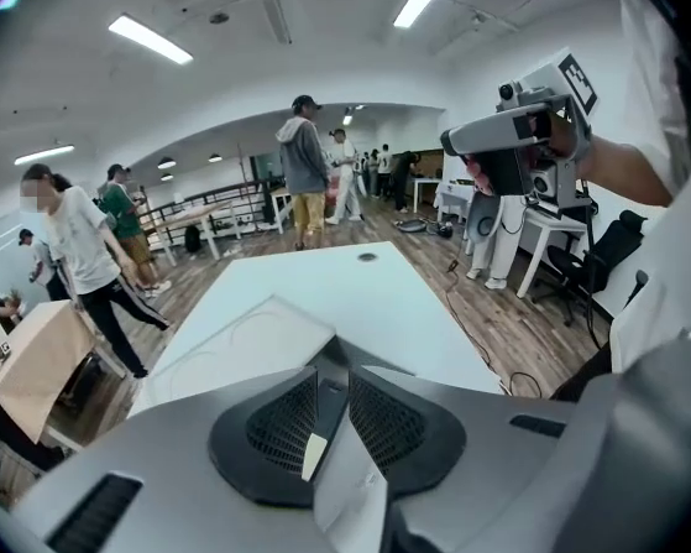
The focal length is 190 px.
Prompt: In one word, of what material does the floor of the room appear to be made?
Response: Wood

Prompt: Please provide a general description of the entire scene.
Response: The photograph shows a large indoor room with white walls and ceiling lights, in which several people are standing or walking among tables. A white tabletop extends ahead of the dark gripper in the foreground. On the right, a person's arm extends towards a handheld device that bears a black-and-white marker.

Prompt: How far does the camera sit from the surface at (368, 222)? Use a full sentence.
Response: From the look of it, the surface at (368, 222) is 3.45 m from the camera.

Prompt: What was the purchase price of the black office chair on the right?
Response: The price of the chair cannot be determined from this photograph.

